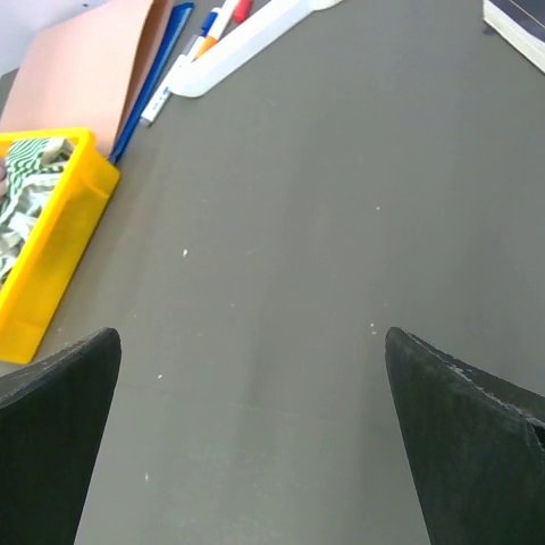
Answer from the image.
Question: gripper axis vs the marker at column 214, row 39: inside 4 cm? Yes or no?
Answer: No.

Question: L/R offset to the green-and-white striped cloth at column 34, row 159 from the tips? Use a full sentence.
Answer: The lateral offset of the green-and-white striped cloth from the gripper fingertips is 22.2 cm to the left.

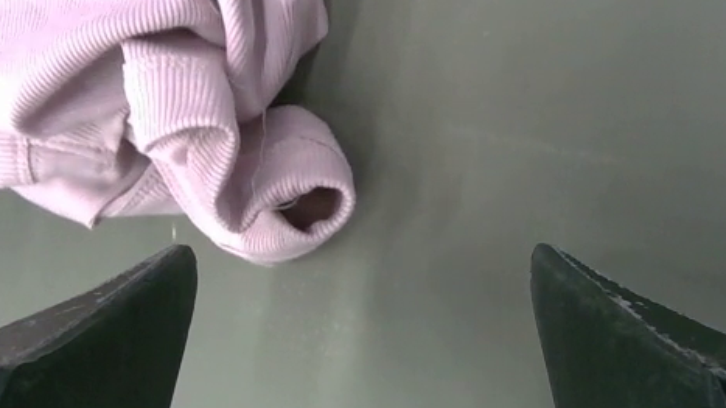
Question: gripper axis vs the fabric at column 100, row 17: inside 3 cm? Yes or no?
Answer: No.

